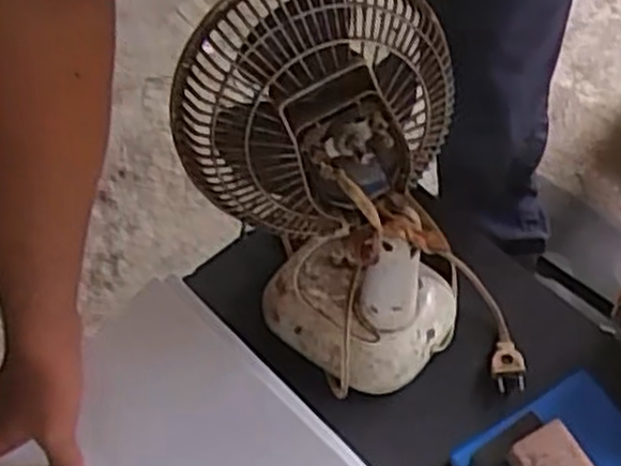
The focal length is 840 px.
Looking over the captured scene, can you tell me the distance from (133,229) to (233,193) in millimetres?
614

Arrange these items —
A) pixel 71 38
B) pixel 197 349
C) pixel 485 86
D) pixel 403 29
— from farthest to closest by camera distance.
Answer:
pixel 485 86 → pixel 197 349 → pixel 403 29 → pixel 71 38

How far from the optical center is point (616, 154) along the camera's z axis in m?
1.22

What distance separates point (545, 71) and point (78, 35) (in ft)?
1.50

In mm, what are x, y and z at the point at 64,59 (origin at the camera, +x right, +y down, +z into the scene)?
(-131, -93, 468)

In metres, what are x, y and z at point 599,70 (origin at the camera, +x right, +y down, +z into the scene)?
(0.464, -0.261, 1.310)

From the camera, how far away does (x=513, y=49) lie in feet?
2.33

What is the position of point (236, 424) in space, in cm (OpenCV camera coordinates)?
(-5.5, 14.5, 64.2)

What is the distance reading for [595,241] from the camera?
1139 millimetres

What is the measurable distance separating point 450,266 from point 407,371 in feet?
0.38

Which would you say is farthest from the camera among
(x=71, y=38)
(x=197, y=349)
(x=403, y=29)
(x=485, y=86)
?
(x=485, y=86)

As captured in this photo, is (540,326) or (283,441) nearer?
(283,441)

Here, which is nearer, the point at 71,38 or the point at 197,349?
the point at 71,38

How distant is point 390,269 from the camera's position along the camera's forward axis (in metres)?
0.67

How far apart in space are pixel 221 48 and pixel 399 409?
1.151 ft

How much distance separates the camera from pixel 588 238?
3.759 ft

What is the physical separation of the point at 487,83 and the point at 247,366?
1.058 ft

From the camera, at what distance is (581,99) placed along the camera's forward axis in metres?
1.28

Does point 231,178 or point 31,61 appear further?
point 231,178

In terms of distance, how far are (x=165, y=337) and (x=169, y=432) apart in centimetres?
7.5

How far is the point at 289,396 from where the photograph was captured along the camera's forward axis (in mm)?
641

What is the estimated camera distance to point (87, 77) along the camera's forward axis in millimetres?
479

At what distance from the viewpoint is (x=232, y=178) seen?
0.61 metres
